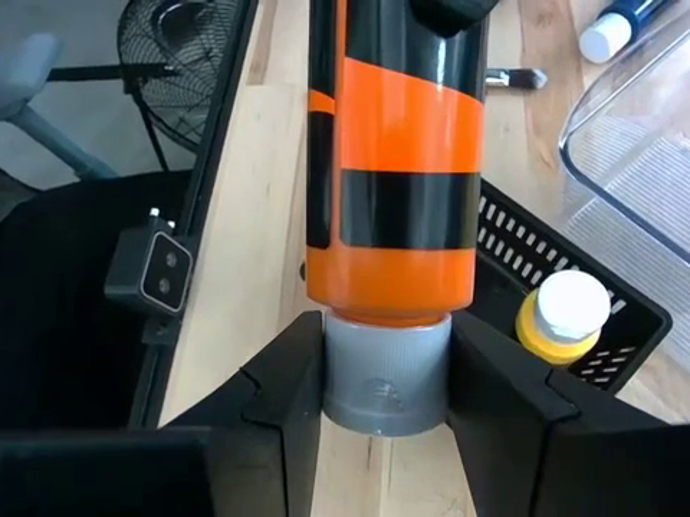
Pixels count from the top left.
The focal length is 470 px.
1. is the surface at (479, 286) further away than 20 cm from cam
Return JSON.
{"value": true}
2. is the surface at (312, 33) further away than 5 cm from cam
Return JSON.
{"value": true}
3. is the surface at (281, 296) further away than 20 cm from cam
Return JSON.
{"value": true}
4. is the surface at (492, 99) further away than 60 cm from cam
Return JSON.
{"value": false}
